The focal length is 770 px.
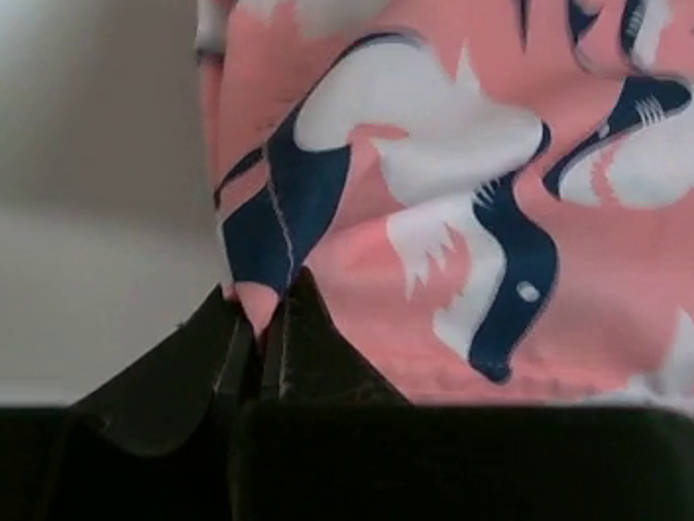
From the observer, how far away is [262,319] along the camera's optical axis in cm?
11.2

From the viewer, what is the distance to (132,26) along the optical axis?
1.288 feet

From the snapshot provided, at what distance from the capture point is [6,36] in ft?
1.172

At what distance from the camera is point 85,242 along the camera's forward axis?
1.314 feet

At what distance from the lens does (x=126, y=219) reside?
411 millimetres

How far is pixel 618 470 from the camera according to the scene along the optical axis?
3.4cm

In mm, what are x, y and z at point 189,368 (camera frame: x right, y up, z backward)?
(-19, -13, -93)

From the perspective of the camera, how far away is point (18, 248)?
1.251ft

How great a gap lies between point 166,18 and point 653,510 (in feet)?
1.344

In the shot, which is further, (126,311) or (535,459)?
(126,311)

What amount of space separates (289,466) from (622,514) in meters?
0.014

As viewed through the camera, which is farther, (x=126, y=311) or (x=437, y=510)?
(x=126, y=311)

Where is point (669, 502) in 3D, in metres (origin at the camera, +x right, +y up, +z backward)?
(0.013, -0.010, -0.033)

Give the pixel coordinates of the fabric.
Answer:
[571, 148]

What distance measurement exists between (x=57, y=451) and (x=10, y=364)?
0.390m

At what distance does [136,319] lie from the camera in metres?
0.426
